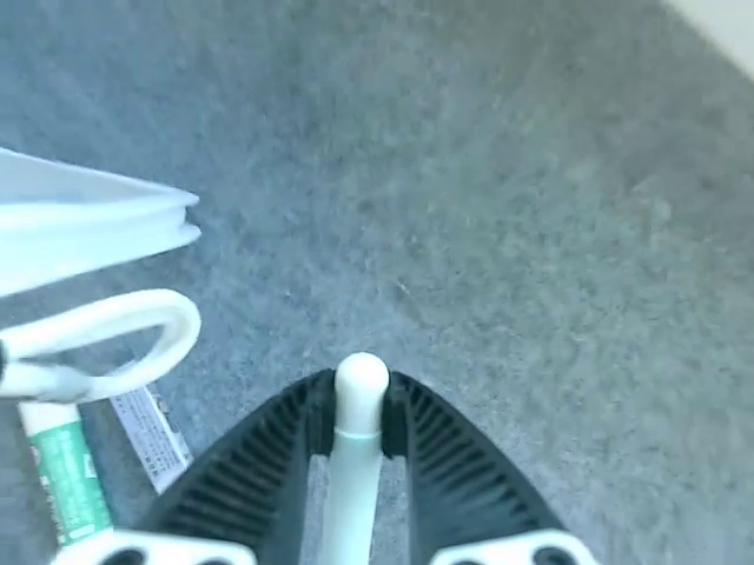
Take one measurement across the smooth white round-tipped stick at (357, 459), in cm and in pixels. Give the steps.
Physical size ≈ 1.2 cm
Edges: (330, 457), (381, 461)
Size in pixels = √((381 − 330)² + (461 − 457)²) = 51 px
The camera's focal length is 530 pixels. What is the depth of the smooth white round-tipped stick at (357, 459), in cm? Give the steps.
Distance from the camera = focal length × physical size ÷ size in pixels = 530 × 1.2 ÷ 51 = 12.5 cm
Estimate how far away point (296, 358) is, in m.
0.253
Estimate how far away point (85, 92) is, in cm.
26.5
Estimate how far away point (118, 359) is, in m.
0.246
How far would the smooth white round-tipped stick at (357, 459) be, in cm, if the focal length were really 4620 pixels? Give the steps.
Distance from the camera = focal length × physical size ÷ size in pixels = 4620 × 1.2 ÷ 51 = 108.7 cm
